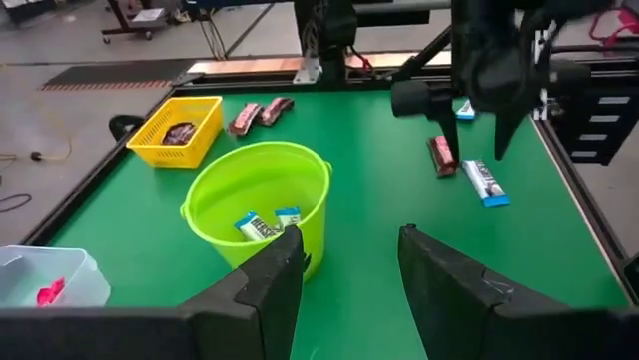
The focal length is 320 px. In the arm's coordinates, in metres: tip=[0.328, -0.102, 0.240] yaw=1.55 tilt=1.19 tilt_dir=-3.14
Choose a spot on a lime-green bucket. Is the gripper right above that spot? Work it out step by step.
Lime-green bucket: pixel (270, 176)
Spot straight below the gripper: below the picture
Offset right in the picture: about -0.088 m
Offset up in the picture: about 0.238 m
Picture right, in the arm's axes = (cos(yaw), sin(yaw)) = (cos(1.55), sin(1.55)) = (0.021, 1.000)
Picture up, in the arm's axes = (-sin(yaw), cos(yaw)) = (-1.000, 0.021)
Move = offset right * picture right + offset up * picture up = -0.088 * (0.021, 1.000) + 0.238 * (-1.000, 0.021) = (-0.240, -0.083) m
Goal = tip + move = (0.328, -0.102) + (-0.240, -0.083) = (0.088, -0.185) m
Length of the move = sqrt((-0.240)^2 + (-0.083)^2) = 0.254 m
Lined up (within 0.02 m)? 0.254 >= 0.02, so no
